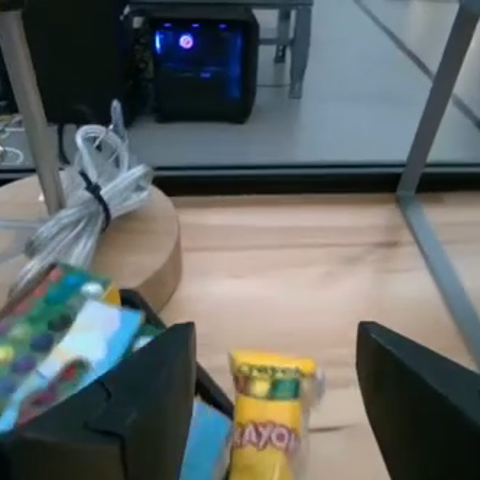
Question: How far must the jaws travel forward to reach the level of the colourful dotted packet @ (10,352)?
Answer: 1.8 centimetres

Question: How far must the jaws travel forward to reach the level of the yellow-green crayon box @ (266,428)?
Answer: 1.3 centimetres

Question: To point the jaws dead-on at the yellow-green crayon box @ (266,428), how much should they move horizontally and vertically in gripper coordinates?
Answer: left by 0.2 centimetres and down by 3.4 centimetres

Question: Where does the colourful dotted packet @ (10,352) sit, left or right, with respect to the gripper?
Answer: left

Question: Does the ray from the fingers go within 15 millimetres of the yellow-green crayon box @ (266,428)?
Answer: no

